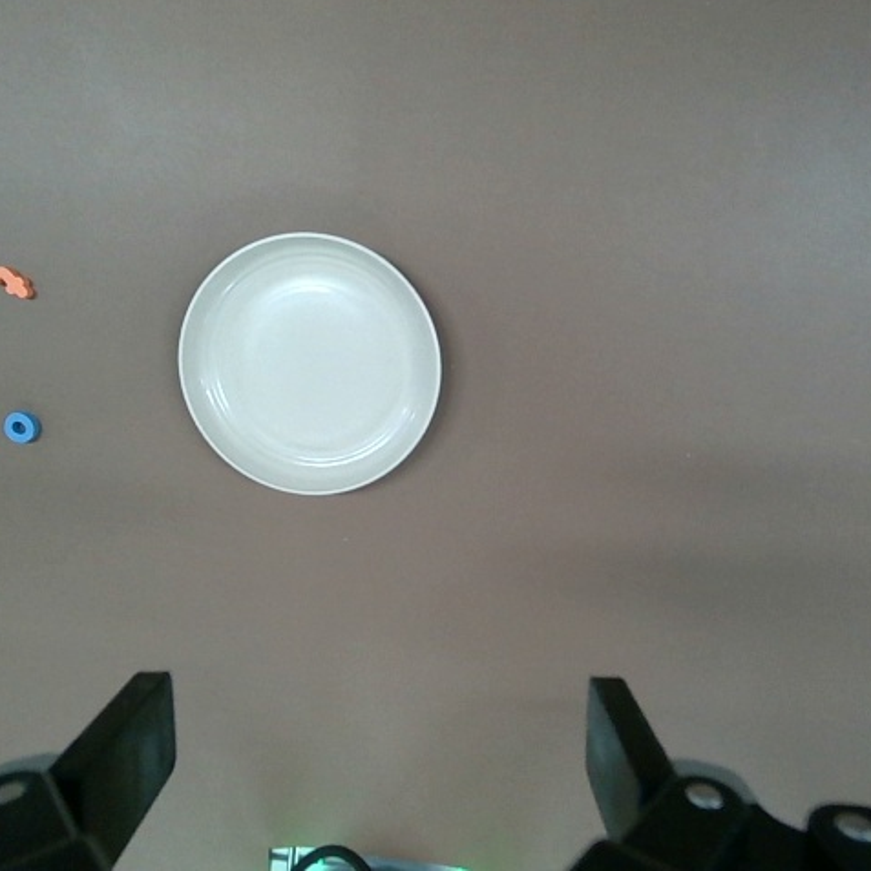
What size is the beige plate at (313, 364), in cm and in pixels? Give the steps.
Real size: about 20.2 cm
Opposite edges: (178, 364), (442, 364)
Apparent size = 442 - 178 = 264 px
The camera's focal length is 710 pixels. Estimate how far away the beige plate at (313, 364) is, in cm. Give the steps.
Depth = focal length * real size / apparent size = 710 * 20.2 / 264 = 54.3 cm
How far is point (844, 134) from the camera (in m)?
0.50
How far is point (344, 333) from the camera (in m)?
0.54
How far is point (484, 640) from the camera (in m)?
0.60
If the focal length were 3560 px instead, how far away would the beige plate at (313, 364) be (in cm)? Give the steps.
Depth = focal length * real size / apparent size = 3560 * 20.2 / 264 = 272.4 cm
